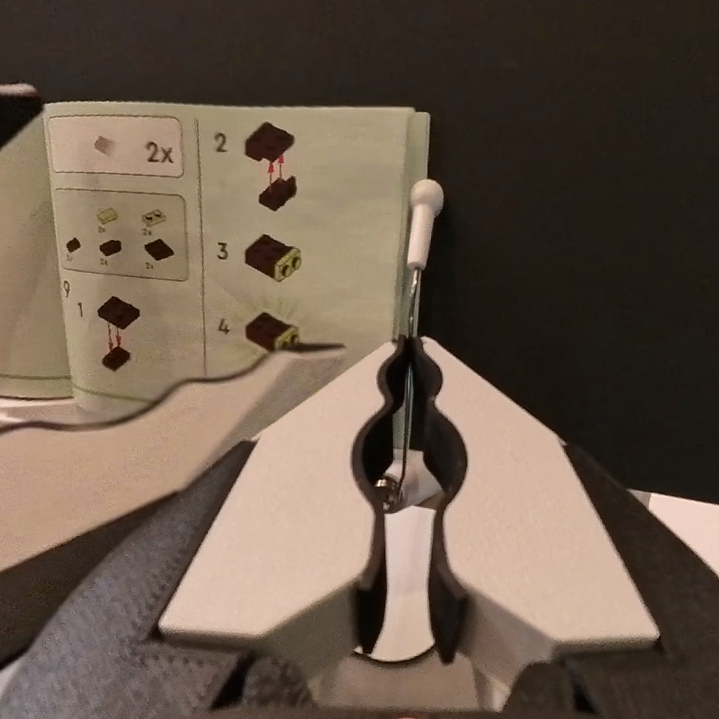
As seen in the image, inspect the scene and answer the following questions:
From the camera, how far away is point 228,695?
0.058 m

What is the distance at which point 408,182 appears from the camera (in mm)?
156

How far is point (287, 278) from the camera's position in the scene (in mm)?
175

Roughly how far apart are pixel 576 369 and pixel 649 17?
0.089m

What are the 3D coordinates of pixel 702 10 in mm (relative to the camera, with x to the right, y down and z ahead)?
(82, -82, 121)

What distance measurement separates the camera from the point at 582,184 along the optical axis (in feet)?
0.455

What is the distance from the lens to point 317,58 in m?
0.159

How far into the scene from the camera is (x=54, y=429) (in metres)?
0.115

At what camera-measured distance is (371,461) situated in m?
0.101

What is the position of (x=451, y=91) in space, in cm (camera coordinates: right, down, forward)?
(2.6, -7.2, 14.7)

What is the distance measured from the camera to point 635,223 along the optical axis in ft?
0.445

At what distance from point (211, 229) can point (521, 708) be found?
0.164m

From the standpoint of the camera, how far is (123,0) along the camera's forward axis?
17.9 centimetres

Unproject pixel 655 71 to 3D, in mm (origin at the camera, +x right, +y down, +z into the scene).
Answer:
(74, -71, 128)
